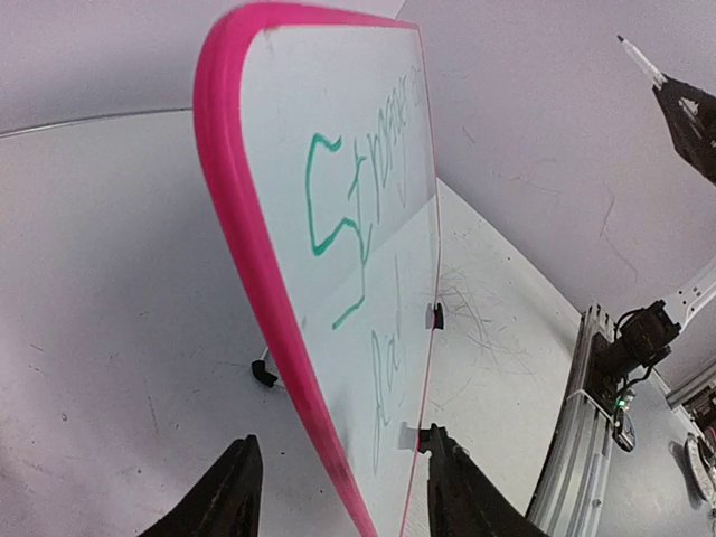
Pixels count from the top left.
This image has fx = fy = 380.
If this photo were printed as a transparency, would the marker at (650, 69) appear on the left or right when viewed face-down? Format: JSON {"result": "left"}
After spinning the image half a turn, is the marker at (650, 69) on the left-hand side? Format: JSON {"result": "yes"}
